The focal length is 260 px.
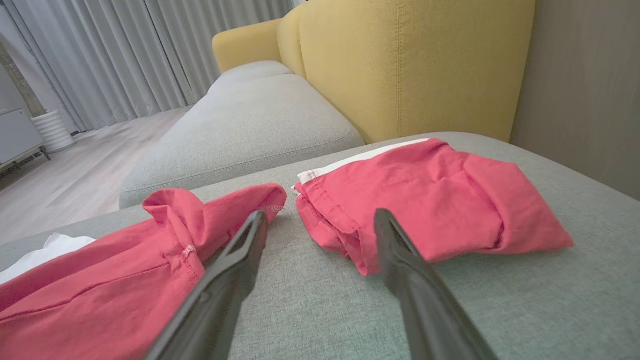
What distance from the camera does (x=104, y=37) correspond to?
2884mm

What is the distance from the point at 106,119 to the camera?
10.554ft

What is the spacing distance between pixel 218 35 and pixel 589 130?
9.272ft

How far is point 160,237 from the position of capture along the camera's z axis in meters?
0.216

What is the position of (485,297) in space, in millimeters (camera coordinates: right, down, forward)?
(105, 74, 162)

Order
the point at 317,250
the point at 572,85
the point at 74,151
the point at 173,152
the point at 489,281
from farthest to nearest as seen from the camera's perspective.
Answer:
1. the point at 74,151
2. the point at 173,152
3. the point at 572,85
4. the point at 317,250
5. the point at 489,281

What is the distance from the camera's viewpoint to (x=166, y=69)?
3147 millimetres

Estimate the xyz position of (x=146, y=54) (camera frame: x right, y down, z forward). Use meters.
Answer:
(-1.991, -1.444, 3.042)

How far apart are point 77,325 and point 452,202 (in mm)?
266

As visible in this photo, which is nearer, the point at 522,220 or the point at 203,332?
the point at 203,332

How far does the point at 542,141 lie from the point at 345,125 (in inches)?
16.11

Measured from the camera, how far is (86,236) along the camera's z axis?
0.970ft

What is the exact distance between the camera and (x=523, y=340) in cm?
13.6

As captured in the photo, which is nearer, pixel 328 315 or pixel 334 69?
pixel 328 315

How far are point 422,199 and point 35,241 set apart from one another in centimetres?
49.3

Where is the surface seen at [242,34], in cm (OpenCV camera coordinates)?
(-71.3, -132.8, 246.8)

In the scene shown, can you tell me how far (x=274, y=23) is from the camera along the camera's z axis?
8.120 feet

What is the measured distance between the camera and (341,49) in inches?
29.47

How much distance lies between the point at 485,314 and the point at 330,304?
3.74 inches

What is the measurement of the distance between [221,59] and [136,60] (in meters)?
1.294

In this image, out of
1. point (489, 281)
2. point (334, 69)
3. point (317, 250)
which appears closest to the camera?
point (489, 281)

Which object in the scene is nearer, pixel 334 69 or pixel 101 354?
pixel 101 354

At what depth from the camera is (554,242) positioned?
0.564 feet
